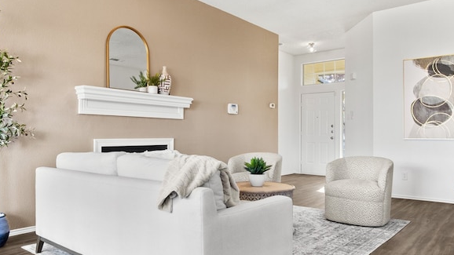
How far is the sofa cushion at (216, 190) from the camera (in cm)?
187.9
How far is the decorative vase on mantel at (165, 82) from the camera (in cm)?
441.8
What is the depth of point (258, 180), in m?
3.30
